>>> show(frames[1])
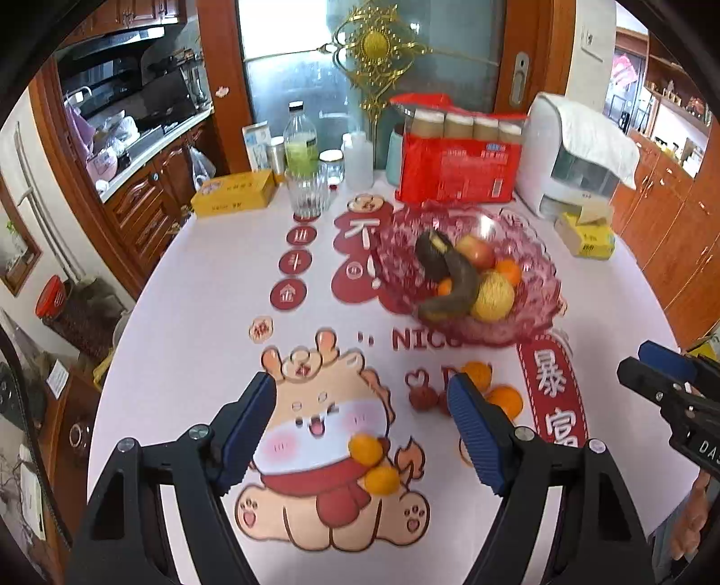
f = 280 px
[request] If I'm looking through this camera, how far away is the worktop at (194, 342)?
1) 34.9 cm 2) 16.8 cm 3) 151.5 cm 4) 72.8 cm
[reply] 1
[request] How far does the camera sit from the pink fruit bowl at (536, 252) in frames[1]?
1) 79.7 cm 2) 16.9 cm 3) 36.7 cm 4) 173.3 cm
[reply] 3
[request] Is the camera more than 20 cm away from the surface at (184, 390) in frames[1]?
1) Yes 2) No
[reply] 1
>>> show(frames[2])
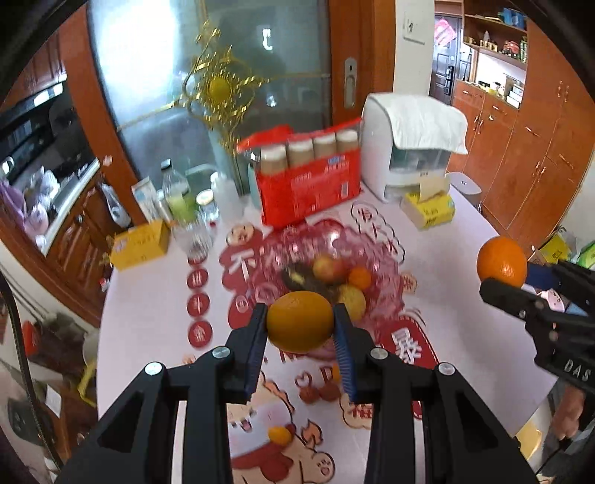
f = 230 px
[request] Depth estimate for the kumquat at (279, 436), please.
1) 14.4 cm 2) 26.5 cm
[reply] 2
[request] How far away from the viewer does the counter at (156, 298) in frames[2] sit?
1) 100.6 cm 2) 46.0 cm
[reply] 2
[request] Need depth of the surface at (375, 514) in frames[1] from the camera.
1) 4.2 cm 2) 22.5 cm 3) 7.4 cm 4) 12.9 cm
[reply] 2
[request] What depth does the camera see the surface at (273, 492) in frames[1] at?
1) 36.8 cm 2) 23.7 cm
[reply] 2
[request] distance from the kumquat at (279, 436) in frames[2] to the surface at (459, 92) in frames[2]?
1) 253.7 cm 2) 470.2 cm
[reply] 1
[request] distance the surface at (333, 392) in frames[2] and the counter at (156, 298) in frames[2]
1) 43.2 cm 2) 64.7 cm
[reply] 1
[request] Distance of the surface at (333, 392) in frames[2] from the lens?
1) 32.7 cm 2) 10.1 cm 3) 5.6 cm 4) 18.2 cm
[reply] 1
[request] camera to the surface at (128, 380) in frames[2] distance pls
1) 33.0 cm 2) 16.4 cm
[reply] 1
